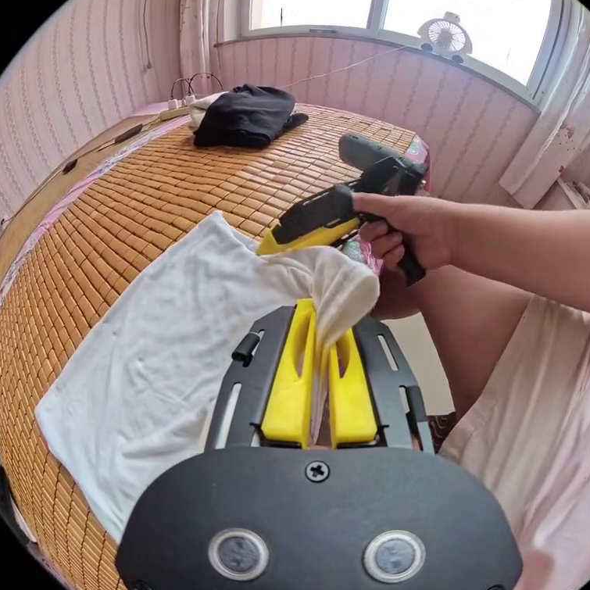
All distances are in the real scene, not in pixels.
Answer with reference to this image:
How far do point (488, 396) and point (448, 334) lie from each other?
0.096 meters

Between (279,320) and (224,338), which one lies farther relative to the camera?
(224,338)

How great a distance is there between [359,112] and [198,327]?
1514 millimetres

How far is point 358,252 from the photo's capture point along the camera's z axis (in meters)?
0.329

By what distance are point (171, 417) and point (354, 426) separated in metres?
0.236

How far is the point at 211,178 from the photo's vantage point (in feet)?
1.428

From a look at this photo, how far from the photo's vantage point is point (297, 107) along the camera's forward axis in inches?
28.13

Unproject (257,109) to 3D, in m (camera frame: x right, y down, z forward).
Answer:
(-0.125, -0.525, 0.498)

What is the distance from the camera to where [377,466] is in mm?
43

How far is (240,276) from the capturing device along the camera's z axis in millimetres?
287

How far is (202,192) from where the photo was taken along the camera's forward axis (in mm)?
407

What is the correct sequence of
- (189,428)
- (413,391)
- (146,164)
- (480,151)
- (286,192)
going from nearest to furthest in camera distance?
(413,391) → (189,428) → (286,192) → (146,164) → (480,151)

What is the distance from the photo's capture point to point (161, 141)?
0.606 m

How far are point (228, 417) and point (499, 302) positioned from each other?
10.76 inches

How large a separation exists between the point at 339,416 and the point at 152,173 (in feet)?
2.277

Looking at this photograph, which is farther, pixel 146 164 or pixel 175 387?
pixel 146 164

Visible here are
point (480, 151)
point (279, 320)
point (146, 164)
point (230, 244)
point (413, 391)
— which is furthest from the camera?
point (480, 151)

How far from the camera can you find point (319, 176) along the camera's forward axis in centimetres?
42.8

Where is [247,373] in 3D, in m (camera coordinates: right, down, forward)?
(-0.018, 0.029, 0.078)

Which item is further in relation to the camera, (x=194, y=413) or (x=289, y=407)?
(x=194, y=413)

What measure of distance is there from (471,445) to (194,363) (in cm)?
31.0

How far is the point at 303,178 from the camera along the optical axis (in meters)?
0.423

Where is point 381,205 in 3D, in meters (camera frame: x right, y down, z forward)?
(0.077, -0.083, 0.181)
